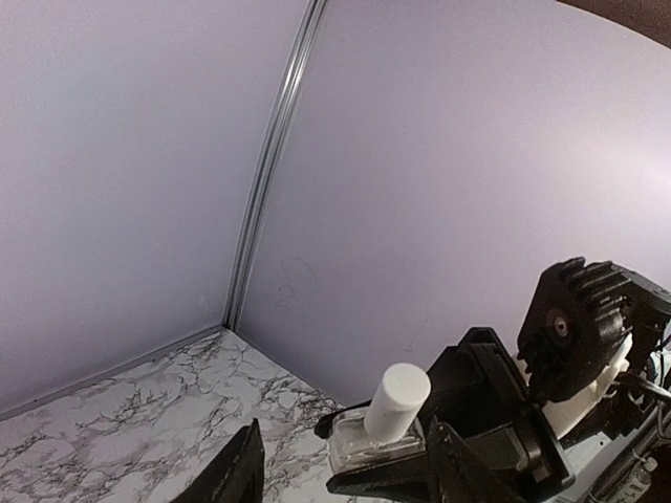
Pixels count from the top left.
Give the lateral move that would center the gripper on the bottle at pixel (381, 432).
-> 13 mm right
Calculate the gripper-frame translation, excluding approach, that aligns the gripper with the white cap at pixel (404, 390).
-> 18 mm right, 7 mm up
fingertips to the bottle at pixel (381, 432), forward component along the gripper's pointing direction only?
-> 16 mm
